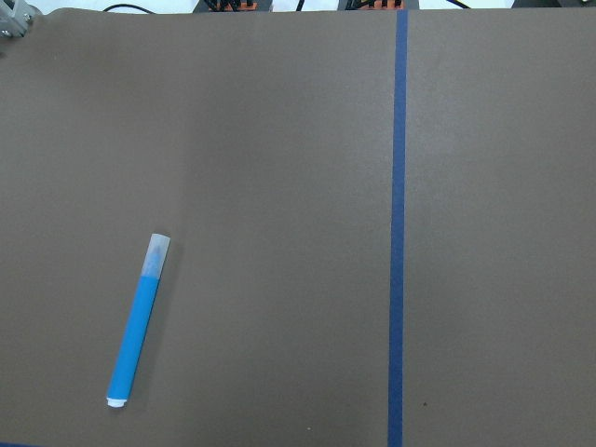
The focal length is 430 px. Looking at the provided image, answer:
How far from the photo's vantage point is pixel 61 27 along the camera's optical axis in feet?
1.43

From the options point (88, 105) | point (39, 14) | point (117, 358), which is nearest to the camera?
point (117, 358)

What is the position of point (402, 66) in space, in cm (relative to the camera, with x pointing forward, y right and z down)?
(38.7, 9.4, -14.0)

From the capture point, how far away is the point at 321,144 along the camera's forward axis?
373 mm

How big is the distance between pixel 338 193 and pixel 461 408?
184mm

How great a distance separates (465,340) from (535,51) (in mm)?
261

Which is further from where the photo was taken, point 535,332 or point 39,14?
point 39,14

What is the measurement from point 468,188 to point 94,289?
31.7cm

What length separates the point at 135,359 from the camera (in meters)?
0.33

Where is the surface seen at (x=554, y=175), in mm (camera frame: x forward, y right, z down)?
(346, 206, -37)

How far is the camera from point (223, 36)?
0.41 m

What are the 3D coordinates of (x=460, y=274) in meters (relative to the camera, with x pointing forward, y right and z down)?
(0.330, 0.125, 0.040)

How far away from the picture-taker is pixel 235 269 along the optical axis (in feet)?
1.14

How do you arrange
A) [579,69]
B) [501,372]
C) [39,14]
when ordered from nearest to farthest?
[501,372] → [579,69] → [39,14]

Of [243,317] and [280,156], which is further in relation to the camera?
[280,156]

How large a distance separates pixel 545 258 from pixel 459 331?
0.288 ft

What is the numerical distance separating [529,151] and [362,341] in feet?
0.68

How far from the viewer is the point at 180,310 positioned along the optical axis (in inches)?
13.48

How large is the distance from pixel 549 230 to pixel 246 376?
0.26 meters

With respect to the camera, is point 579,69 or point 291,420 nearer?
point 291,420

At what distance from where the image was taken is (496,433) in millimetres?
297

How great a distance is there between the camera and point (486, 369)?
0.31 meters

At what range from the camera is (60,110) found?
0.41 metres
